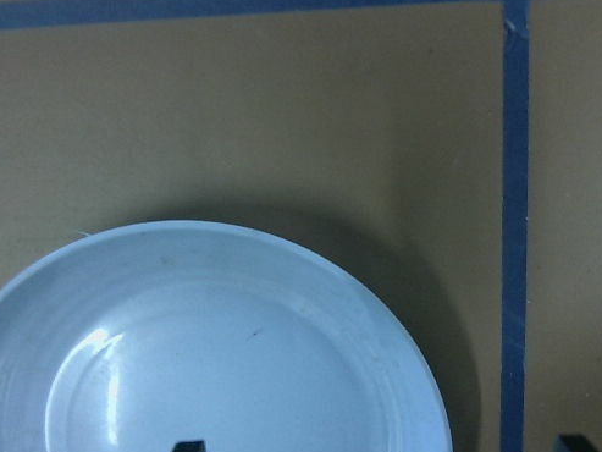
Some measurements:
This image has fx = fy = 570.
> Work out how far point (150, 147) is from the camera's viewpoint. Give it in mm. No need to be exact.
approx. 223 millimetres
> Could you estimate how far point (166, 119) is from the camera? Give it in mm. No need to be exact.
approx. 221 millimetres
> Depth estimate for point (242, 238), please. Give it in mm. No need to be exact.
approx. 206 millimetres
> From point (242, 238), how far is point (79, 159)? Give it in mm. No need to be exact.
approx. 74 millimetres
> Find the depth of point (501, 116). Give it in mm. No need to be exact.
approx. 213 millimetres
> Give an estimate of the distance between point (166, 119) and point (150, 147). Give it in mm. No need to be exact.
approx. 12 millimetres
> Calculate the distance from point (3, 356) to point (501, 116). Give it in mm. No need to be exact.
approx. 212 millimetres
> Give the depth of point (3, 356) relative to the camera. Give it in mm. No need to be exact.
approx. 225 millimetres
